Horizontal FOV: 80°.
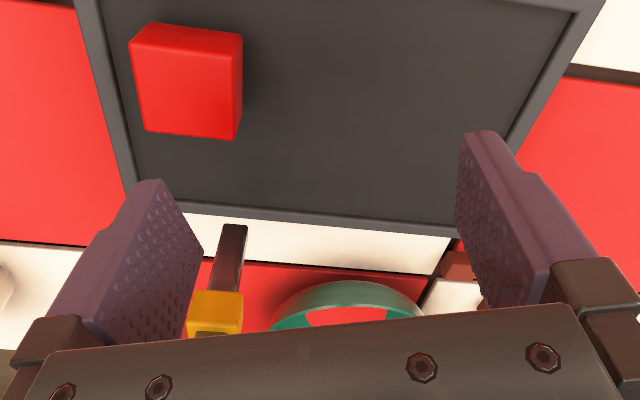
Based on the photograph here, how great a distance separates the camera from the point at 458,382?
5.6 centimetres

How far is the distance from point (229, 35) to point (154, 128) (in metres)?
0.05

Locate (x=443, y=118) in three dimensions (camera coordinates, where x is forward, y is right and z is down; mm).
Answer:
(200, 65, -43)

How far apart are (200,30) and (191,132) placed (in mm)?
43

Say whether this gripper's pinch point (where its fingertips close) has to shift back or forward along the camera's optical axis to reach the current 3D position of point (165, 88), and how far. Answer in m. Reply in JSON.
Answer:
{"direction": "forward", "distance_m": 0.024}

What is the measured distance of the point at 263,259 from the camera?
1.084ft

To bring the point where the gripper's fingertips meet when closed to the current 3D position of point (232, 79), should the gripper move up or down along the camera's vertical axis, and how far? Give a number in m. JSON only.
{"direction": "up", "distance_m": 0.049}

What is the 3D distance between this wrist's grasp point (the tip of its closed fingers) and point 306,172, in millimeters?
94

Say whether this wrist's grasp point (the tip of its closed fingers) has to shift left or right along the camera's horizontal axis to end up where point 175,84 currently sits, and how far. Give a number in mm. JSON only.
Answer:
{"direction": "left", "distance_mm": 57}

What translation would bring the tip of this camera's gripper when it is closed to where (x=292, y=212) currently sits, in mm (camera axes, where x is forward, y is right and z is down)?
(110, -16, 8)

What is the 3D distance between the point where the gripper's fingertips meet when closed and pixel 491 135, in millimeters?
58

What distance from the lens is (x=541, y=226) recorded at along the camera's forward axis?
0.268ft

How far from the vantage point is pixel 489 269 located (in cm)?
10.4

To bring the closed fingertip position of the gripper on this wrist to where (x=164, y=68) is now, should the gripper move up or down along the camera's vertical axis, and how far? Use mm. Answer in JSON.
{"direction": "up", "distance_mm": 52}

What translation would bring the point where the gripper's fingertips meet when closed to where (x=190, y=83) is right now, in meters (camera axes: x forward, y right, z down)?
(0.023, -0.051, -0.047)

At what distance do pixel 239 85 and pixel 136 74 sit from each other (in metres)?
0.04

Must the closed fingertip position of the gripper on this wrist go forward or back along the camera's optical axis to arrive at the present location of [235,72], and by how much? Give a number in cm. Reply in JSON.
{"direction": "forward", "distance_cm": 2.4}

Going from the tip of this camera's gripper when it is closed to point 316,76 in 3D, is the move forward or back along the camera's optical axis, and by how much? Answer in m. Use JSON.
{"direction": "forward", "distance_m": 0.053}

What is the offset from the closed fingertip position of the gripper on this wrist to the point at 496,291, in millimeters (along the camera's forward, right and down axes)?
(-33, 47, 24)

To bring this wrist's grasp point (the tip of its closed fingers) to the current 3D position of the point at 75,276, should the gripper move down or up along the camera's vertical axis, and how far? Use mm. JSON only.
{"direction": "down", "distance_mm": 19}
